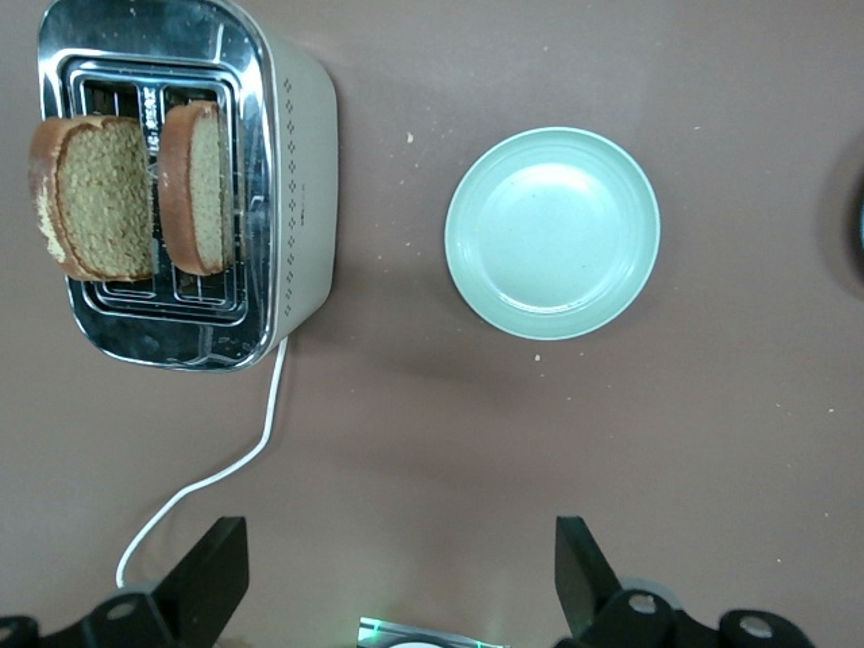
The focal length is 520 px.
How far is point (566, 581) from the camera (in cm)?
13.9
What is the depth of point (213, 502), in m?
0.64
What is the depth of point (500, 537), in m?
0.62
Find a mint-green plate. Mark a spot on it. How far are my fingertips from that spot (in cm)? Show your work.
Where the fingertips would meet: pixel (403, 527), depth ≈ 16.4 cm
Mint-green plate: pixel (554, 228), depth ≈ 50.6 cm
Ahead = object depth − fingertip depth = 50.6 − 16.4 = 34.2 cm
Right of the fingertips ≈ 12.4 cm
Down from the fingertips ≈ -16.0 cm
Total distance = √(ahead² + right² + down²) = √(34.2² + 12.4² + (-16.0)²) = 39.7 cm
